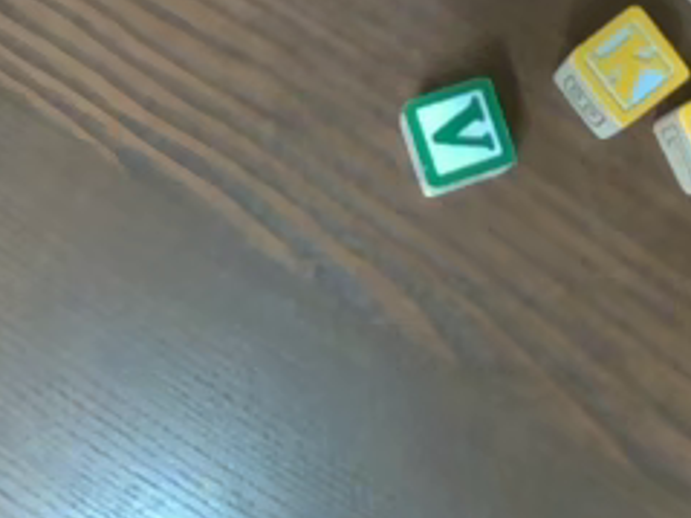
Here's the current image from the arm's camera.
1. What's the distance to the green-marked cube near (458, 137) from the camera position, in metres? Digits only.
0.305
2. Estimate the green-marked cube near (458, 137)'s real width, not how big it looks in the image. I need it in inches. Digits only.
1.3
